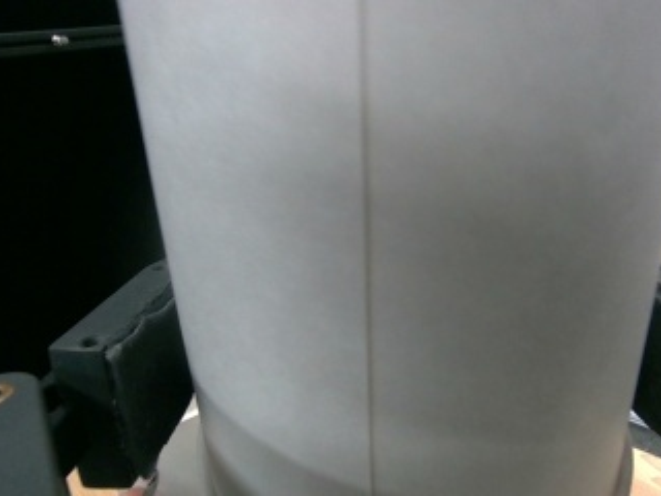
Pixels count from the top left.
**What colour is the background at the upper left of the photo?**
Mostly black

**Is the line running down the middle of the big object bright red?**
No, it's a thin brownish-grey line.

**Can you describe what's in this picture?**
A large, pale grey-white paper-like object with a vertical seam fills most of the view, with black gripper parts at its sides and a dark background.

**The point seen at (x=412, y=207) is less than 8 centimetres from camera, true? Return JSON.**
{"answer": true}

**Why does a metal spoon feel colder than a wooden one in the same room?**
Metal conducts heat away from your hand faster than wood does.

